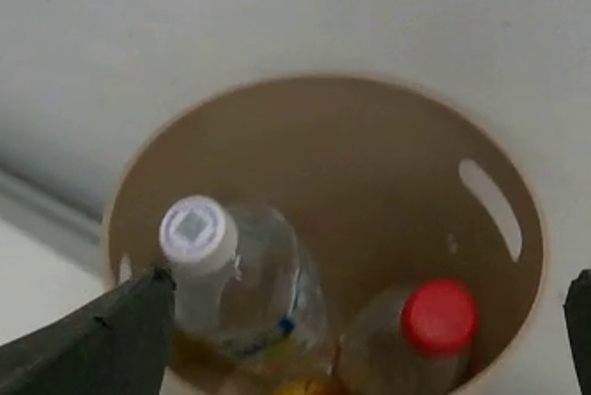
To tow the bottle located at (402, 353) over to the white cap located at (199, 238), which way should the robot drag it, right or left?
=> left
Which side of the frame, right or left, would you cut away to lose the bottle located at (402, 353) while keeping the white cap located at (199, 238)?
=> right
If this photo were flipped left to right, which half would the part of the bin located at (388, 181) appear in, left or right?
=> left
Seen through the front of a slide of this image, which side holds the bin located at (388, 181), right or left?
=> right
